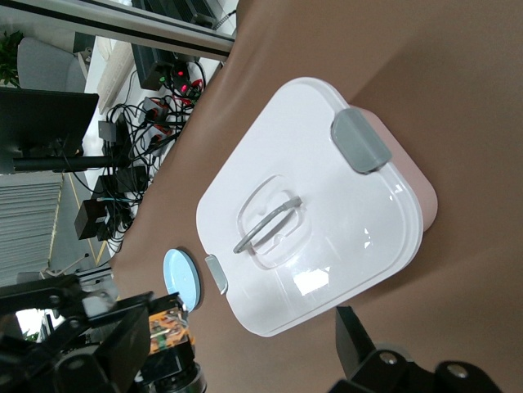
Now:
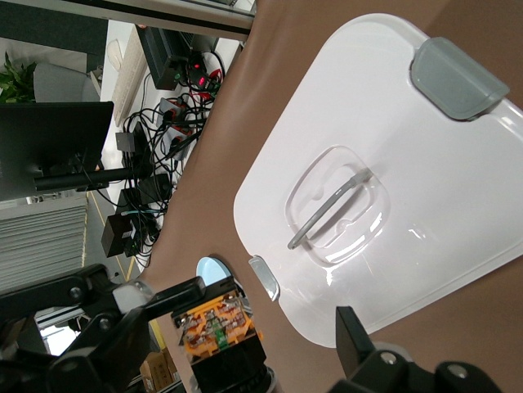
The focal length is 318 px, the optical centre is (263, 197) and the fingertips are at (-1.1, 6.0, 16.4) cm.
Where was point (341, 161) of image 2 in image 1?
[281, 187]
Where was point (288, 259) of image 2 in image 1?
[236, 261]
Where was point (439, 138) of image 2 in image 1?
[345, 183]
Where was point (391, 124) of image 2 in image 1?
[316, 165]
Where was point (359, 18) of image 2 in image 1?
[301, 79]
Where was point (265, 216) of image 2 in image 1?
[221, 222]
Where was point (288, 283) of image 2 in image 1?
[235, 281]
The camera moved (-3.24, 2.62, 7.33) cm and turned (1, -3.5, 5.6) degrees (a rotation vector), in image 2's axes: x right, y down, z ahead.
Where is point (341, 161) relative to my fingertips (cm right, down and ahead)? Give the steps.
In image 1: (281, 187)
Lens distortion: small
Without the rotation = (281, 187) rotated by (-1, 3.5, -5.6) degrees = (300, 190)
Parallax in x = 300 - 341 = -41 px
Pixels from centre = 300 - 263 = 37 px
Depth = (focal length * move right - pixels from centre * move ahead) / parallax = (318 * (-3.24) - 37 * 7.33) / (-41) = (-1030.32 - 271.21) / (-41) = -1301.53 / (-41) = 31.7 cm
Right of the camera = (x - centre x) * depth / focal length = (341 - 263) * 31.7 / 318 = 7.8 cm
Down from the camera = (y - centre y) * depth / focal length = (161 - 197) * 31.7 / 318 = -3.6 cm
From the fingertips = (right, down, depth) - fingertips = (7.8, -3.6, 31.7) - (-1.1, 6.0, 16.4) = (8.9, -9.6, 15.3) cm
Between the fingers? no
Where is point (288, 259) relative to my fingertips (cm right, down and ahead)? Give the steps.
In image 1: (236, 261)
Lens distortion: small
Without the rotation = (236, 261) rotated by (-1, 3.5, -5.6) degrees = (262, 268)
Parallax in x = 262 - 288 = -26 px
Pixels from centre = 262 - 263 = -1 px
Depth = (focal length * move right - pixels from centre * move ahead) / parallax = (318 * (-3.24) - (-1) * 7.33) / (-26) = (-1030.32 - (-7.33)) / (-26) = -1022.99 / (-26) = 39.3 cm
Right of the camera = (x - centre x) * depth / focal length = (288 - 263) * 39.3 / 318 = 3.1 cm
Down from the camera = (y - centre y) * depth / focal length = (259 - 197) * 39.3 / 318 = 7.7 cm
From the fingertips = (right, down, depth) - fingertips = (3.1, 7.7, 39.3) - (-1.1, 6.0, 16.4) = (4.2, 1.7, 22.9) cm
Between the fingers? no
